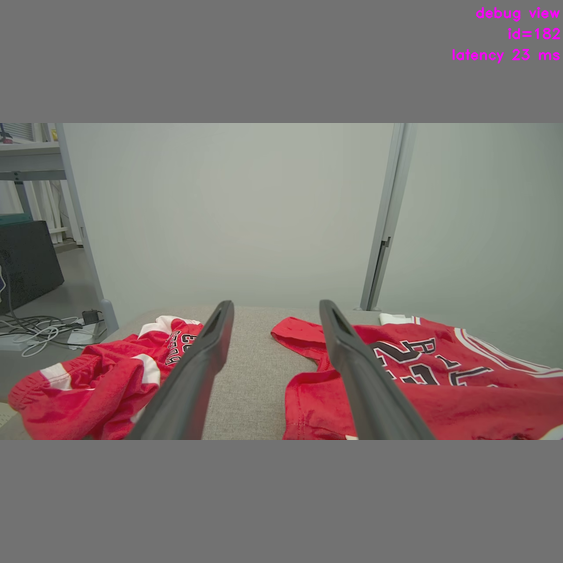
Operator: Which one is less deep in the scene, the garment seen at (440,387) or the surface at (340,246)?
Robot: garment seen at (440,387)
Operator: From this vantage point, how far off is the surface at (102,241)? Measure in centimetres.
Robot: 69.6
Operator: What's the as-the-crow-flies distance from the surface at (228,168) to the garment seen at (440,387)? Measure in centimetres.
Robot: 67.5
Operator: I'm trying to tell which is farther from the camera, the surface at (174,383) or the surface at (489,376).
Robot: surface at (489,376)
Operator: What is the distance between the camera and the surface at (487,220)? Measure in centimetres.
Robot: 67.6
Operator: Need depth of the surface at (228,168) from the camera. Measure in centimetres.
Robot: 62.9
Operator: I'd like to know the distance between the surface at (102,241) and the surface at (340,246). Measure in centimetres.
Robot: 78.0
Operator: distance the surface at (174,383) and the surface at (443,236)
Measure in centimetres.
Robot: 86.5
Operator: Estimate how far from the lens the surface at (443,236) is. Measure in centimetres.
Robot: 69.8
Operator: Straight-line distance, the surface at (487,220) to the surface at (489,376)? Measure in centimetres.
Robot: 65.4
